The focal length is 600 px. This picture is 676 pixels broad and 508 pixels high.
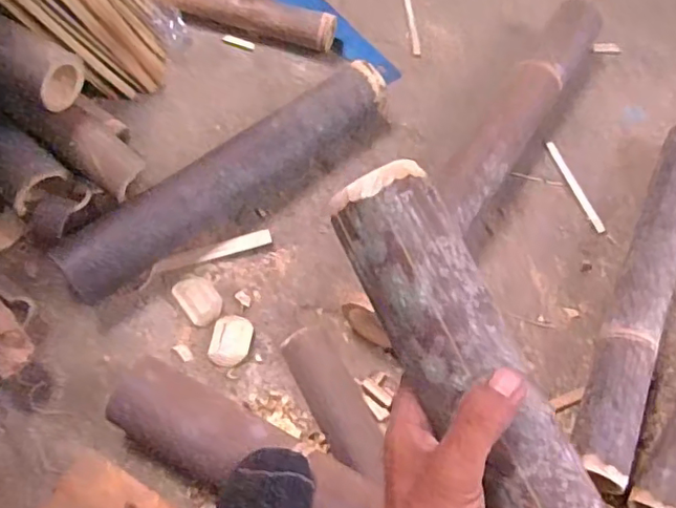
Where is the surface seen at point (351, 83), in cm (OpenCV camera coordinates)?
(1.9, -23.7, 84.0)

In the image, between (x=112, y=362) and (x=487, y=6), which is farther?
(x=487, y=6)

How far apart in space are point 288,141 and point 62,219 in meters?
0.30

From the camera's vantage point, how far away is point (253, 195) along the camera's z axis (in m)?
0.80

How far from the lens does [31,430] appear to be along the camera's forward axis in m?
0.67

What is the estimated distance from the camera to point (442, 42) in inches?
39.98

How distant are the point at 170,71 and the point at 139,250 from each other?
0.33 metres

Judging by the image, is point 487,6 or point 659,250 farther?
point 487,6

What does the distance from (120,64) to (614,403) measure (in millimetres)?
786

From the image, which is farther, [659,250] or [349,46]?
[349,46]

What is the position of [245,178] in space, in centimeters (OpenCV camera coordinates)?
(-12.1, -9.8, 79.0)

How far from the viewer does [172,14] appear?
0.95m

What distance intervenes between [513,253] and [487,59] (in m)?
0.38

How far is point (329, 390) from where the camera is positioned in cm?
70.3

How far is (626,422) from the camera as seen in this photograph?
0.65 m

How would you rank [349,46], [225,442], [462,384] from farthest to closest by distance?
[349,46] → [225,442] → [462,384]

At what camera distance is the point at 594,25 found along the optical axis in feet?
3.07

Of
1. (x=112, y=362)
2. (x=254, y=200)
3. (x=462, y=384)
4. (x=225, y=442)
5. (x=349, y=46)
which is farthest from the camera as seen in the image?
(x=349, y=46)

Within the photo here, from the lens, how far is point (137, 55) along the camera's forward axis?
888mm

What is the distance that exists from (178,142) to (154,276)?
0.750ft

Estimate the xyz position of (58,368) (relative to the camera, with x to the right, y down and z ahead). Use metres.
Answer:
(-0.325, 0.133, 0.700)

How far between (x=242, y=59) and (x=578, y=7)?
521 mm

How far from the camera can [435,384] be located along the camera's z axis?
1.076 feet
